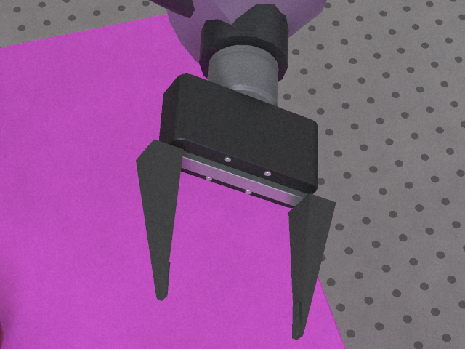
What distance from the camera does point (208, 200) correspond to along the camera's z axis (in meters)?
1.11

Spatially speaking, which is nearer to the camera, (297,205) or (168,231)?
(168,231)

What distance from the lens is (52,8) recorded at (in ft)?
7.16

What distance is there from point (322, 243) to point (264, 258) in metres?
0.23

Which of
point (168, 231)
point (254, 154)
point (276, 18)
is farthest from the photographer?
point (276, 18)

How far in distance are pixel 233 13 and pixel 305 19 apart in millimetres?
83

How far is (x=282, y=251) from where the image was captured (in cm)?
108.2

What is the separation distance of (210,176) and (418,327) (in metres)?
1.04

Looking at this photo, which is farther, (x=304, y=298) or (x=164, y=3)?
(x=164, y=3)

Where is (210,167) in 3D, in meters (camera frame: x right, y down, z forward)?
(-0.016, -0.005, 0.846)

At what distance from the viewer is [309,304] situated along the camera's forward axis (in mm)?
828

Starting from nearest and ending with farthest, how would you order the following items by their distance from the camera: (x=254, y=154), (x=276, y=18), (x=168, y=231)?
1. (x=168, y=231)
2. (x=254, y=154)
3. (x=276, y=18)

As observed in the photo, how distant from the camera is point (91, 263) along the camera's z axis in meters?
1.07

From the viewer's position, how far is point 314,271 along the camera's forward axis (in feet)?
2.76

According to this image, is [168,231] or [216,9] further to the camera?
[216,9]

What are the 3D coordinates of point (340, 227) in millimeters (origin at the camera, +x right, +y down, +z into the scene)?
(180, 89, 1922)

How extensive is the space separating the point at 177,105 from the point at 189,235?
26.5cm

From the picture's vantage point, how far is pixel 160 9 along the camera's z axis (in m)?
2.19

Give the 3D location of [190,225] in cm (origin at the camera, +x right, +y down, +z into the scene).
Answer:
(-4.0, 4.9, 109.6)

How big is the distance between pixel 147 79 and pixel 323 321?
1.066 feet

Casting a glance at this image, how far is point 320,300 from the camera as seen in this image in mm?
1053

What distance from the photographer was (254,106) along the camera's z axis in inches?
34.62

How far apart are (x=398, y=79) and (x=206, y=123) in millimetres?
1305
